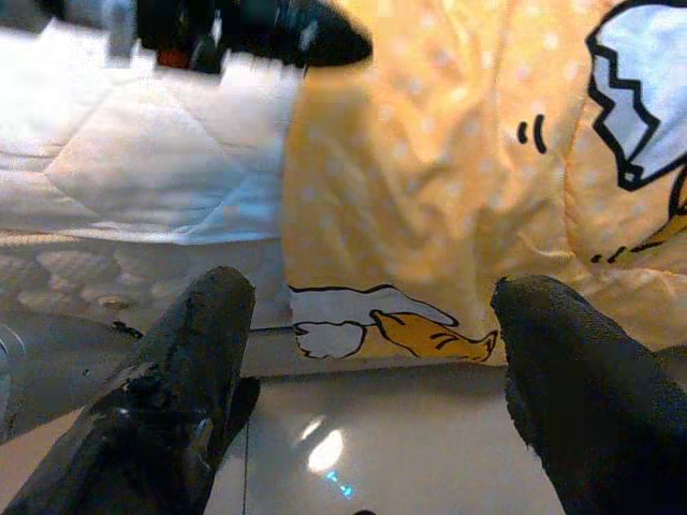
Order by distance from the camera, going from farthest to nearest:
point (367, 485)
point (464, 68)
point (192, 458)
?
point (367, 485) → point (464, 68) → point (192, 458)

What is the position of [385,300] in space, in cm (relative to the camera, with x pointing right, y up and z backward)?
(4.0, -4.7, -42.4)

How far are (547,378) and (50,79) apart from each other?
382 mm

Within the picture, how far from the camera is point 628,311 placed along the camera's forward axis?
44.7 centimetres

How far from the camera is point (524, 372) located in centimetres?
8.7

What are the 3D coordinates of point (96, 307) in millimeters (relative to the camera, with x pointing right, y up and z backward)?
(-272, -59, -467)

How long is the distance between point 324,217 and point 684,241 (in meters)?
0.291

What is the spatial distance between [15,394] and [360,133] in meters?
0.329

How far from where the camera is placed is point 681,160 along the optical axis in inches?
11.78

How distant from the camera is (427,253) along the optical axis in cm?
34.6

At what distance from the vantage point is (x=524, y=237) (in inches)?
13.14

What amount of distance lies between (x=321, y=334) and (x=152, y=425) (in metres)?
0.427

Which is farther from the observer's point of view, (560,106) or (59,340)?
(59,340)

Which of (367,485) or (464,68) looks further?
(367,485)

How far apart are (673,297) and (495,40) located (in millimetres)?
315

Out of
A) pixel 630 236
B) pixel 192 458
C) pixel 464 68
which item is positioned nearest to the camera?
pixel 192 458

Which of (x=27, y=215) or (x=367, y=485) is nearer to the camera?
(x=27, y=215)

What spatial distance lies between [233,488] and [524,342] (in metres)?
0.766

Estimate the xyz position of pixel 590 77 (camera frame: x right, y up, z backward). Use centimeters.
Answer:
(15.9, 11.4, -27.7)

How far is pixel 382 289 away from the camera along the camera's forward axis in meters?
0.394

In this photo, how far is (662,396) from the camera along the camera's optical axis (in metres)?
0.061

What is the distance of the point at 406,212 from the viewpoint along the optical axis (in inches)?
12.65

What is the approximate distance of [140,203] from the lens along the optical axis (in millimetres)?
338
